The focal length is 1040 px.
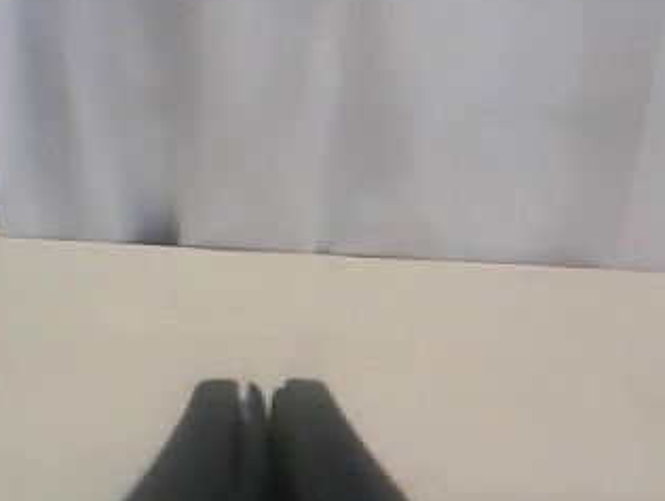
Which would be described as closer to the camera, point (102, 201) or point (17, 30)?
point (17, 30)

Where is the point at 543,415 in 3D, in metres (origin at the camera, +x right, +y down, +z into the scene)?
(0.106, 0.083, 0.534)

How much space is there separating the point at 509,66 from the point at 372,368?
0.21 metres

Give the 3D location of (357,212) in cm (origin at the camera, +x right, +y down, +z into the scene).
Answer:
(1.6, -2.5, 67.7)

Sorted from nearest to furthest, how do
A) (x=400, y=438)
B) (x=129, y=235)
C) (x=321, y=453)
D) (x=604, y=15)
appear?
(x=321, y=453) → (x=400, y=438) → (x=604, y=15) → (x=129, y=235)

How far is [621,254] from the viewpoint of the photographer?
69.8 centimetres

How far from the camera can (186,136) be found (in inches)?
25.62

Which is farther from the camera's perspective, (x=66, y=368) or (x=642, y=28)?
(x=642, y=28)

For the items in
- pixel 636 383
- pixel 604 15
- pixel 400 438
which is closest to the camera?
pixel 400 438

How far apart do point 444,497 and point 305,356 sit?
5.19 inches

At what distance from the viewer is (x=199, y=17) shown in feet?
2.02

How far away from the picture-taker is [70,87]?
0.63 m

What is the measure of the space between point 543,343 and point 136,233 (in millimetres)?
271

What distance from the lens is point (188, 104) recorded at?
0.64m

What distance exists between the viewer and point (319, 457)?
9.7 cm

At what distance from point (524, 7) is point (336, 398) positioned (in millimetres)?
262

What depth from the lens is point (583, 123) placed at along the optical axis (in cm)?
65.5

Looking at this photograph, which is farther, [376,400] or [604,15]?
[604,15]

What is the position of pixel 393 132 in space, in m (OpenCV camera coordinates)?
(0.038, -0.074, 0.651)

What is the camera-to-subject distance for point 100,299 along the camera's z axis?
612 mm

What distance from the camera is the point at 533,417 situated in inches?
20.90

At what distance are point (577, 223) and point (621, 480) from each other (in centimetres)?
23.4

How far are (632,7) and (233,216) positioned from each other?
276 millimetres
